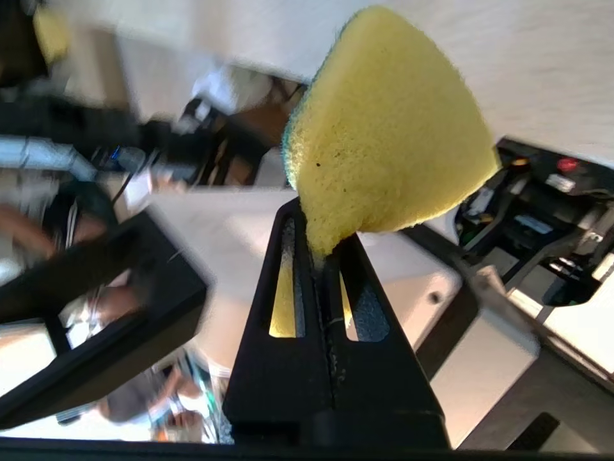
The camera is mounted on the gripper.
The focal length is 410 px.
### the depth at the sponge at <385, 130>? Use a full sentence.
In camera coordinates, the sponge at <385, 130> has a depth of 12.3 centimeters.

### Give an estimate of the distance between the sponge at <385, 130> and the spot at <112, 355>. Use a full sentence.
As the crow flies, the sponge at <385, 130> to the spot at <112, 355> is 18.5 centimeters.

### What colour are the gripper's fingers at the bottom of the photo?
Black

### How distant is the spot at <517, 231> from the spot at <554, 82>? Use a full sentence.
The vector from the spot at <554, 82> to the spot at <517, 231> has a length of 76.4 centimeters.

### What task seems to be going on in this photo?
A gripper is picking up or holding a sponge.

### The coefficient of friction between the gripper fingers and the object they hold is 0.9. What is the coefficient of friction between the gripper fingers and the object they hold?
0.9

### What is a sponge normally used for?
It is used for wiping and cleaning surfaces or dishes.

